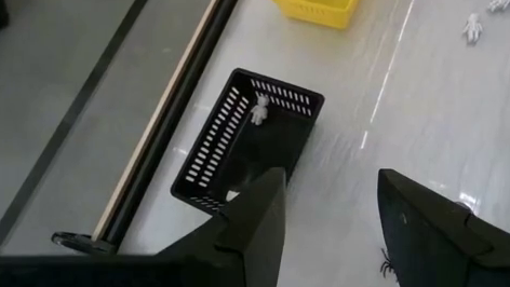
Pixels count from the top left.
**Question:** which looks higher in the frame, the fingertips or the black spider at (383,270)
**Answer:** the fingertips

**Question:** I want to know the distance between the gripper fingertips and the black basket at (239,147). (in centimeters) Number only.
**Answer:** 32.0

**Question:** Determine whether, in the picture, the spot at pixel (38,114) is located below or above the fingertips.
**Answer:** above

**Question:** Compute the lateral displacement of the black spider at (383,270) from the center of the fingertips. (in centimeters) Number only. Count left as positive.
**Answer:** -7.0

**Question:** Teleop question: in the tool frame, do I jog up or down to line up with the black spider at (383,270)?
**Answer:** down

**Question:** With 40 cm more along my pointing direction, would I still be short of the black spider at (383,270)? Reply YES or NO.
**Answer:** NO

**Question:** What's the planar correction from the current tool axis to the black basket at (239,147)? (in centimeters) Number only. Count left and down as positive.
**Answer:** 8.5, 11.4

